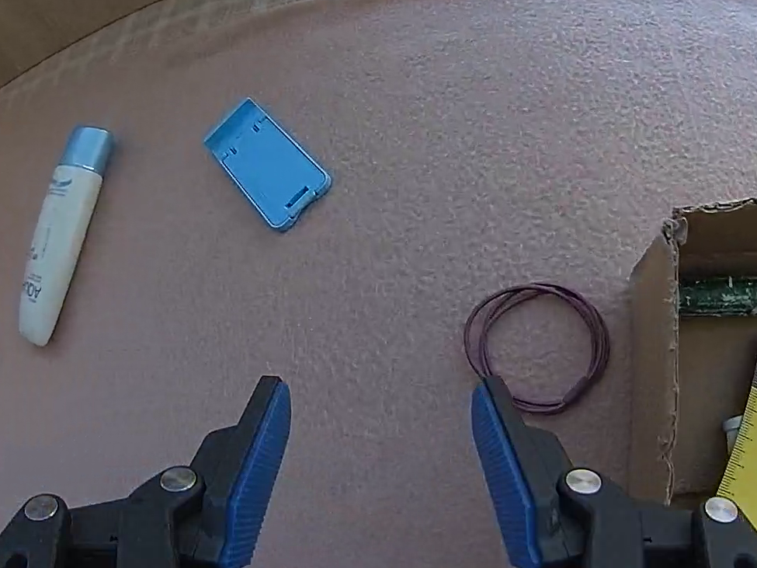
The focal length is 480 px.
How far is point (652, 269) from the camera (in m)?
0.125
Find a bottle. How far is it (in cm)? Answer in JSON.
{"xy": [60, 233], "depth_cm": 24.5}
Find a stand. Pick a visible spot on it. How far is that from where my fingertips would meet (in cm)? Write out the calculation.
Where the fingertips would meet: at (382, 397), depth ≈ 12.9 cm
Stand: at (268, 175), depth ≈ 22.7 cm
Ahead = object depth − fingertip depth = 22.7 − 12.9 = 9.8 cm
Right of the fingertips ≈ -5.5 cm
Down from the fingertips ≈ -8.0 cm
Straight-line distance = √(ahead² + right² + down²) = √(9.8² + (-5.5)² + (-8.0)²) = 13.8 cm
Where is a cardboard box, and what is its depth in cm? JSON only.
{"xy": [656, 315], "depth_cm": 11.7}
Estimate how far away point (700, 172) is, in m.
0.168
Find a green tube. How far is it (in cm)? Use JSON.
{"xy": [745, 294], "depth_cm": 13.3}
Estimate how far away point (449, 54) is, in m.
0.221
